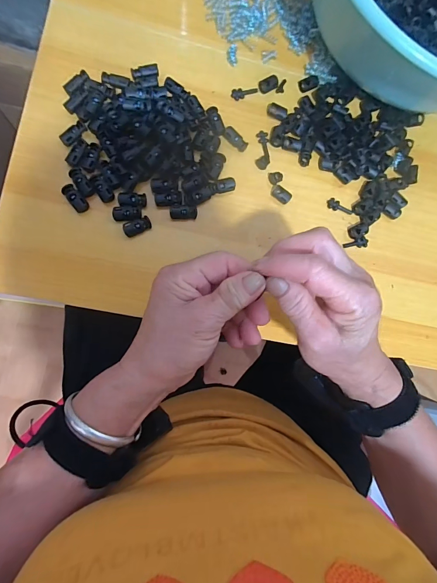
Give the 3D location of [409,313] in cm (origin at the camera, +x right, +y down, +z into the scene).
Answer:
(21.8, 2.5, 37.2)

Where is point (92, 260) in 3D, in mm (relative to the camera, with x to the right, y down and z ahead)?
(-124, -31, 327)

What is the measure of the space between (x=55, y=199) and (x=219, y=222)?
0.520 feet

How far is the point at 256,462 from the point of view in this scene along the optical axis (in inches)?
9.85

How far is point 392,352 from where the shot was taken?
37.0cm

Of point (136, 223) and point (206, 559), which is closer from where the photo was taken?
point (206, 559)

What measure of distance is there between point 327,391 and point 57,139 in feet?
1.140

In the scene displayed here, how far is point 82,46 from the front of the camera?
34.2cm

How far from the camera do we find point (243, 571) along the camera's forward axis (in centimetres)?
15.1

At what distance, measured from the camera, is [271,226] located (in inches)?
13.83

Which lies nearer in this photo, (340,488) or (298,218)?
(340,488)

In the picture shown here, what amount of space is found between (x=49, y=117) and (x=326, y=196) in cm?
29.3

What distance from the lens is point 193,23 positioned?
1.186 ft

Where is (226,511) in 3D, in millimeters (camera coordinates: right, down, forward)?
(5, 128, 190)

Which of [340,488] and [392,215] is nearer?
[340,488]

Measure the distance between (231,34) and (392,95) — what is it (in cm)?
18.8

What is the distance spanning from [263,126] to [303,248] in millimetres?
198

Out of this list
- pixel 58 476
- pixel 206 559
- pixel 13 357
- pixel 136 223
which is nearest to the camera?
pixel 206 559

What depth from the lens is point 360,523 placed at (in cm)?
18.9

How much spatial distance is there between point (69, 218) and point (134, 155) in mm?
86

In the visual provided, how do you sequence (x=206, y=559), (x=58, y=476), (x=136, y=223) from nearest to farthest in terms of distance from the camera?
(x=206, y=559) → (x=58, y=476) → (x=136, y=223)

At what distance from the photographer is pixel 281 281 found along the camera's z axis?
0.224 metres

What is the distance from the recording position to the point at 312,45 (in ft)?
1.229
